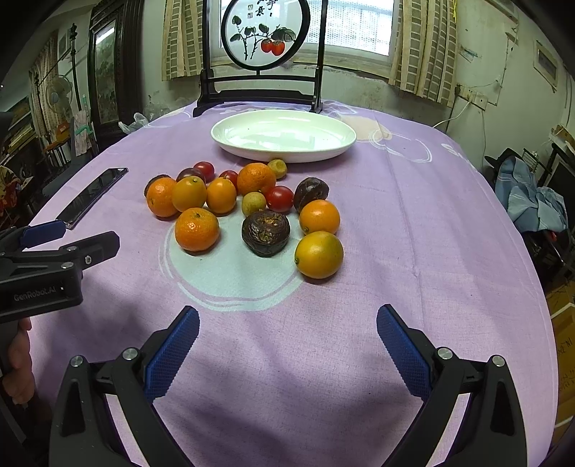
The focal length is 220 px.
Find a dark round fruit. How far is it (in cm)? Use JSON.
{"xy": [264, 229], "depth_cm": 19.1}
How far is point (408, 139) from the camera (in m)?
0.424
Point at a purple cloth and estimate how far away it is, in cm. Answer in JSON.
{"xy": [288, 375], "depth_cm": 12.9}
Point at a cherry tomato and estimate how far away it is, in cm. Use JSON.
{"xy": [280, 197], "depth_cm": 22.7}
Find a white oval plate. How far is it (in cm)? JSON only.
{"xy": [292, 137], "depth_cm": 38.8}
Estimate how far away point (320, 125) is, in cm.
41.3
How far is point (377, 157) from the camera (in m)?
0.351
